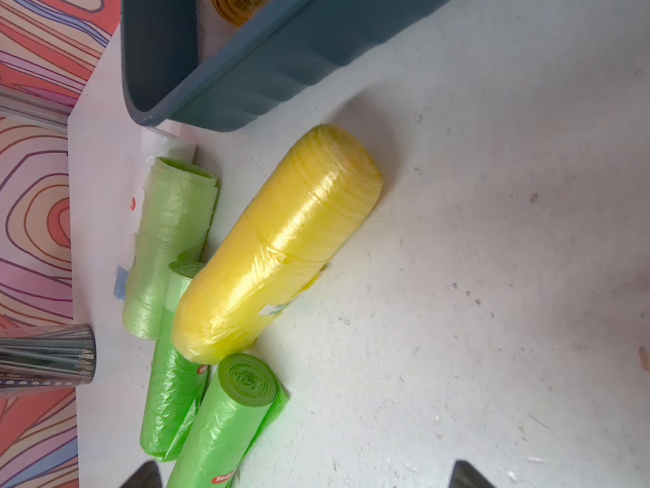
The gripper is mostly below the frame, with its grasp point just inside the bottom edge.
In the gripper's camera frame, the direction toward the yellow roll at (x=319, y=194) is up.
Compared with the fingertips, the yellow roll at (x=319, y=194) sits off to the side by 0.6 centimetres to the right.
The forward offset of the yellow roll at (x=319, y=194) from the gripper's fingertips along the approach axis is 10.0 centimetres.
